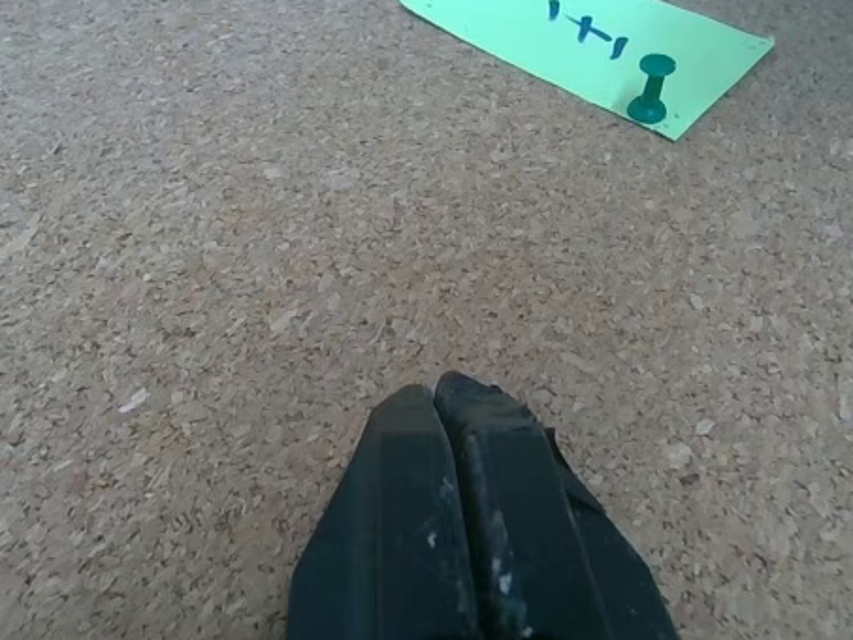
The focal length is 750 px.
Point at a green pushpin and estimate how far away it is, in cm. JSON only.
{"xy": [648, 110], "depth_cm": 15.1}
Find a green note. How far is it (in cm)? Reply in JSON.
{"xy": [573, 29], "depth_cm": 17.3}
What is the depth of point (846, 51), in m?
0.172
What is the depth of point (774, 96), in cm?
16.0
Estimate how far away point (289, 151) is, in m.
0.143
